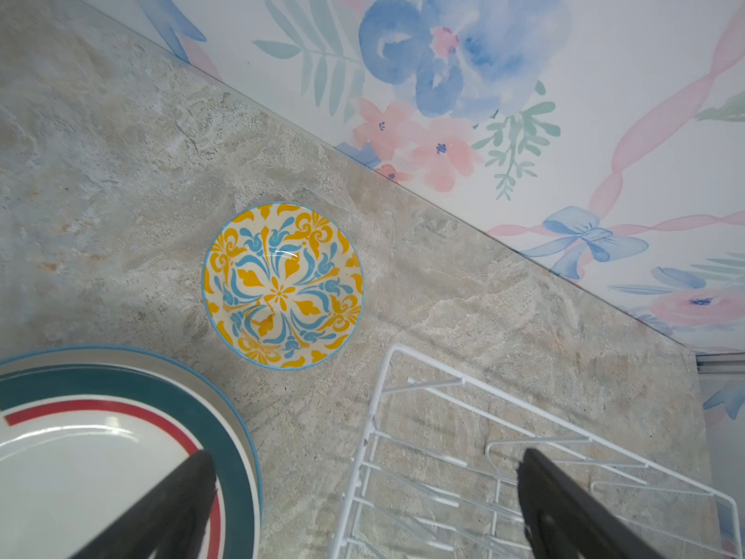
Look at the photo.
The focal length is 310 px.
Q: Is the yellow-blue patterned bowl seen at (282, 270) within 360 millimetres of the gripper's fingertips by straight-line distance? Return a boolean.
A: True
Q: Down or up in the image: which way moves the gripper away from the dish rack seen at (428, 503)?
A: Up
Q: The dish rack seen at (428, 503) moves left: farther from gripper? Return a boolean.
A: False
